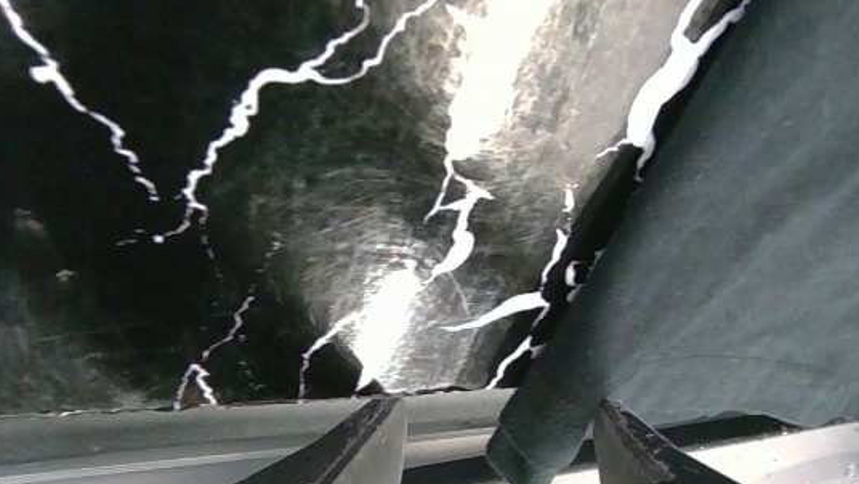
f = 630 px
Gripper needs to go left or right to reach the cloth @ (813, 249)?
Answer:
Looks like right.
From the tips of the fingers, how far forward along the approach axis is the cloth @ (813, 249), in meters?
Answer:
Approx. 0.034 m.
